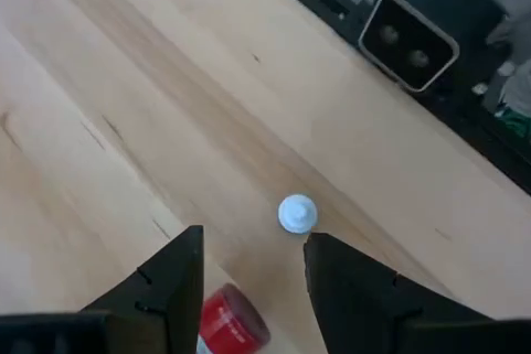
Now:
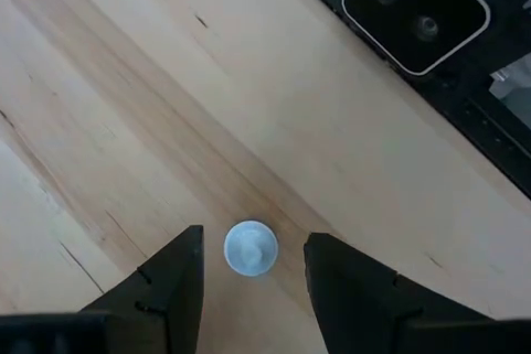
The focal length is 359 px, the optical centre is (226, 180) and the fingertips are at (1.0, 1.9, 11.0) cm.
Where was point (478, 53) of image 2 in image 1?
[460, 75]
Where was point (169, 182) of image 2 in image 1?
[233, 174]
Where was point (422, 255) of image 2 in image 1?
[433, 230]
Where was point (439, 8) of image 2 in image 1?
[426, 44]
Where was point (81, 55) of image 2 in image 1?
[167, 84]
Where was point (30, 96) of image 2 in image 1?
[131, 114]
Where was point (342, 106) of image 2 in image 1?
[364, 117]
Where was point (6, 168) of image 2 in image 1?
[114, 165]
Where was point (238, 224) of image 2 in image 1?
[288, 197]
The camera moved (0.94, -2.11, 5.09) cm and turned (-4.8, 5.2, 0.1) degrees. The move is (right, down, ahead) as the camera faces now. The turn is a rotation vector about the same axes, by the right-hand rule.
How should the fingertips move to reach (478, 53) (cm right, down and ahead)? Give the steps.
Same point in image 1: (460, 75)
Lens distortion: small
Corrected for the turn = (460, 75) rotated by (4.8, -5.2, -0.1) degrees = (421, 48)
Disparity in x = 421 - 478 = -57 px
Pixels from centre = 421 - 226 = 195 px
Depth = (focal length * move right - pixels from centre * move ahead) / disparity = (359 * 0.94 - 195 * 5.09) / (-57) = (337.46 - 992.55) / (-57) = -655.09 / (-57) = 11.5 cm
Right of the camera ~ 8.2 cm
Down from the camera ~ -4.2 cm
From the fingertips = (right, down, depth) - fingertips = (8.2, -4.2, 11.5) - (1.0, 1.9, 11.0) = (7.2, -6.1, 0.5) cm
Between the fingers? no
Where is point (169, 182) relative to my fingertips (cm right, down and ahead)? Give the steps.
Same point in image 1: (233, 174)
Lens distortion: small
Corrected for the turn = (233, 174) rotated by (4.8, -5.2, -0.1) degrees = (200, 144)
Disparity in y = 144 - 182 = -38 px
Pixels from centre = 144 - 180 = -36 px
Depth = (focal length * move down - pixels from centre * move ahead) / disparity = (359 * (-2.11) - (-36) * 5.09) / (-38) = (-757.49 - (-183.24)) / (-38) = -574.25 / (-38) = 15.1 cm
Right of the camera = (x - centre x) * depth / focal length = (169 - 226) * 15.1 / 359 = -2.4 cm
Down from the camera = (y - centre y) * depth / focal length = (182 - 180) * 15.1 / 359 = 0.1 cm
From the fingertips = (right, down, depth) - fingertips = (-2.4, 0.1, 15.1) - (1.0, 1.9, 11.0) = (-3.4, -1.8, 4.1) cm
Between the fingers? no
